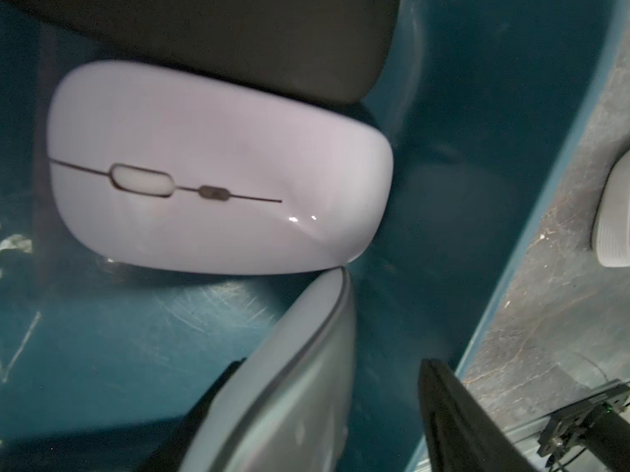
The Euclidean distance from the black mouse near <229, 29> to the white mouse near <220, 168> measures 3.4 centimetres.
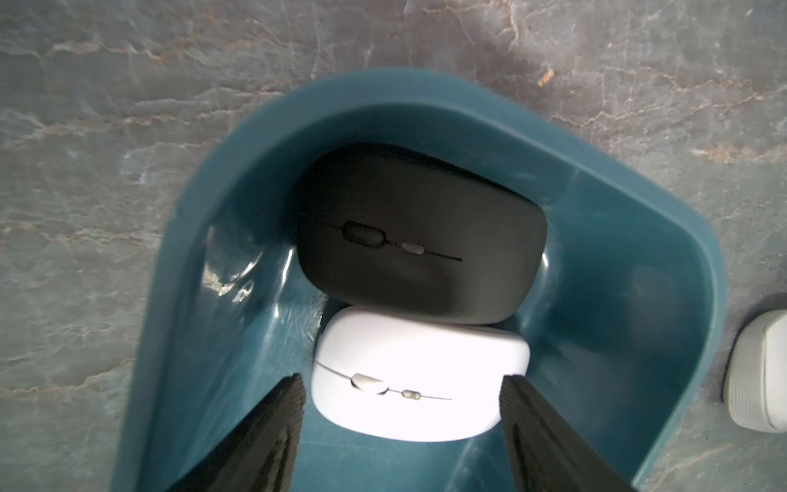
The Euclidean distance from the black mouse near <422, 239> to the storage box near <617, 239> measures 7.3 centimetres.
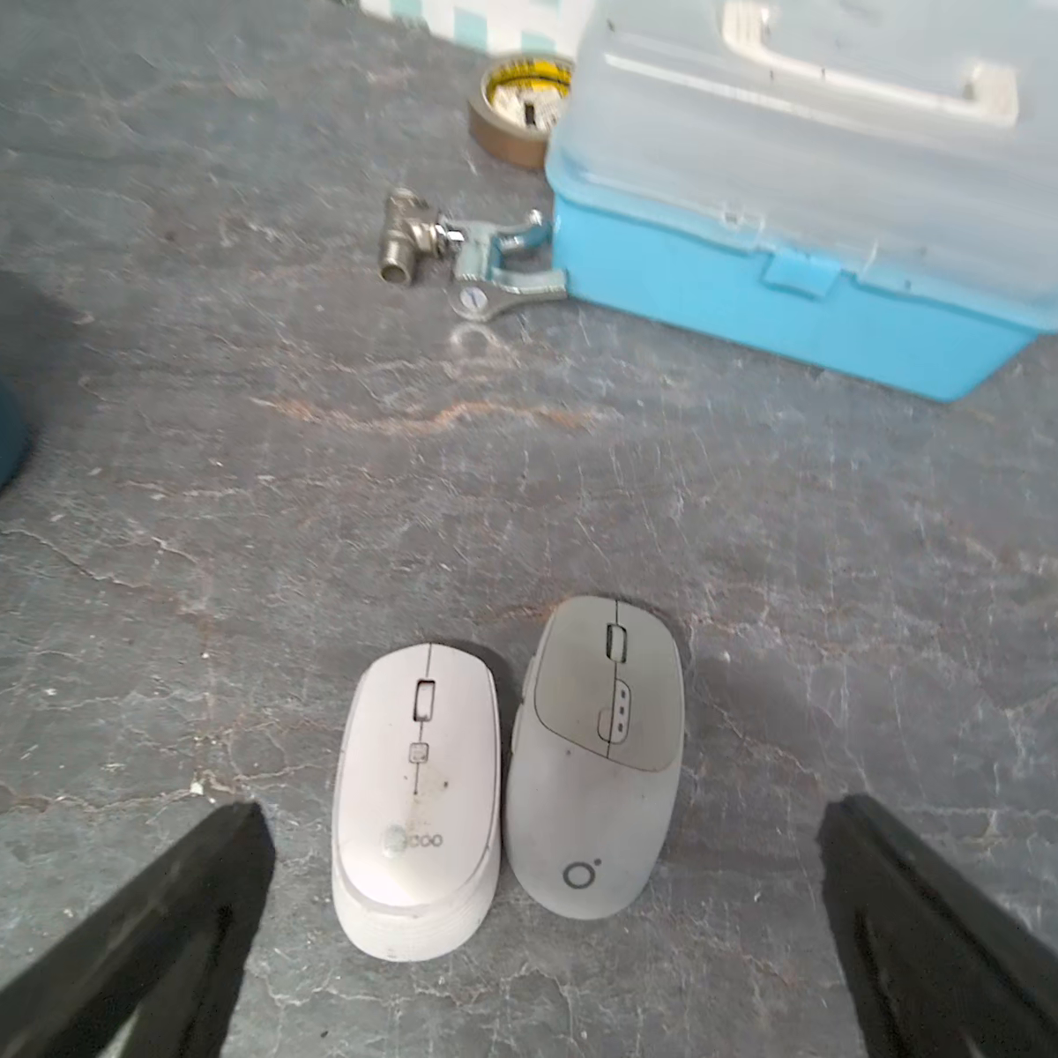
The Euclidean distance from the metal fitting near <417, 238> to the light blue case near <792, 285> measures 21.1 centimetres.
